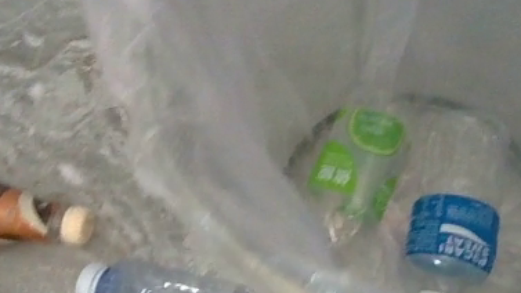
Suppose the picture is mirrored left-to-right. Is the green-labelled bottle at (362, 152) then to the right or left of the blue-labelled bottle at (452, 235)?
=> Right.
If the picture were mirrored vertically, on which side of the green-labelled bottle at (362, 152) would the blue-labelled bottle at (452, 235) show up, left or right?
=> Right.
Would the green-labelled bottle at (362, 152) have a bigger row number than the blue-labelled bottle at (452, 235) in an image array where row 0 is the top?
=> No.
